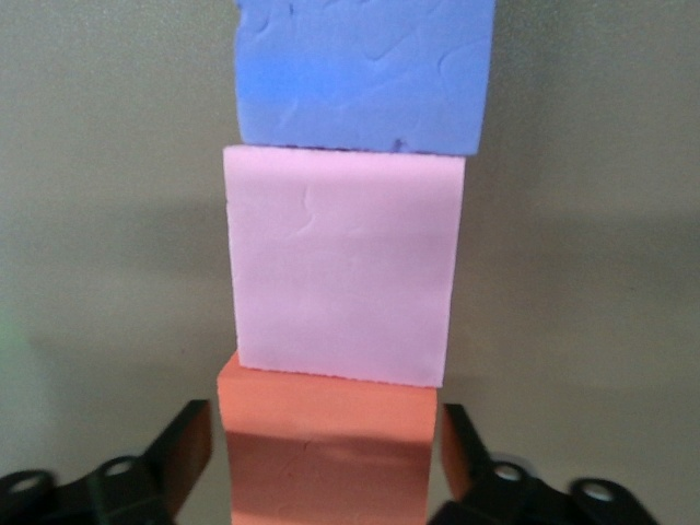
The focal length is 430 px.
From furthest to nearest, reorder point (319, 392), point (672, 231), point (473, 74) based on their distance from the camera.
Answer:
point (672, 231) > point (319, 392) > point (473, 74)

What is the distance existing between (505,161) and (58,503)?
0.536 feet

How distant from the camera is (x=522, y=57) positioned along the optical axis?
13.7 cm

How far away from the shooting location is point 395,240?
0.366 feet

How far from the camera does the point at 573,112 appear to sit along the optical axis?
0.457 ft

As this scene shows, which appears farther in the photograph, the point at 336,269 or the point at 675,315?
the point at 675,315

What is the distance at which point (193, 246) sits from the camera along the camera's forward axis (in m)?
0.179

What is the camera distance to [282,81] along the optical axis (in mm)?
106

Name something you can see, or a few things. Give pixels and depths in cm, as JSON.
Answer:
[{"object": "matte orange foam cube", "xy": [326, 454], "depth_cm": 13.0}]

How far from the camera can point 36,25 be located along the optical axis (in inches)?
6.05

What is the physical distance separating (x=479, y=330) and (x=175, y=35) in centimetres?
15.9

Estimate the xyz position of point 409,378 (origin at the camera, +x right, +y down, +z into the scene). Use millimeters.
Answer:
(16, 32, 122)

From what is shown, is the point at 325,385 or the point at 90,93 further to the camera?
the point at 90,93

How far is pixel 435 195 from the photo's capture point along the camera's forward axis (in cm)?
10.6

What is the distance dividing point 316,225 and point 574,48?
10.1cm

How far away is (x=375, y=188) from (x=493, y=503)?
7.9 cm

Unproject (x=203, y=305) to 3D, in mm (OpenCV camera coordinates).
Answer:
(-66, 17, 188)

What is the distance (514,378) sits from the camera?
17.6cm
